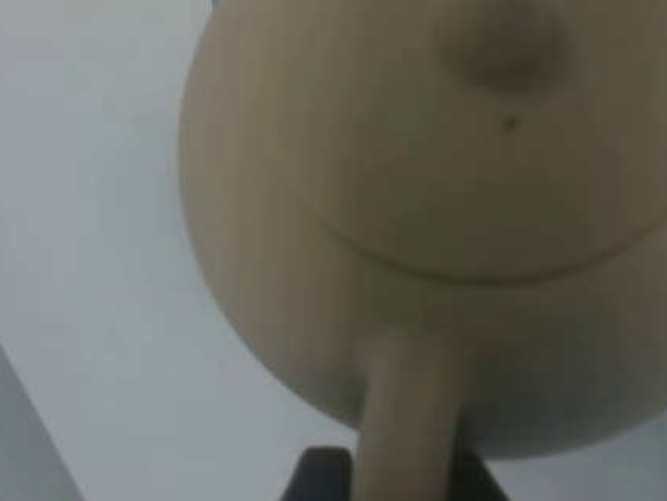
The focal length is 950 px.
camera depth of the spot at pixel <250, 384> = 27.9 cm
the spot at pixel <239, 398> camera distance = 28.5 cm
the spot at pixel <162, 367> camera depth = 30.5 cm
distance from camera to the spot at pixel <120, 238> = 29.4 cm
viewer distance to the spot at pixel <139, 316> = 30.3 cm
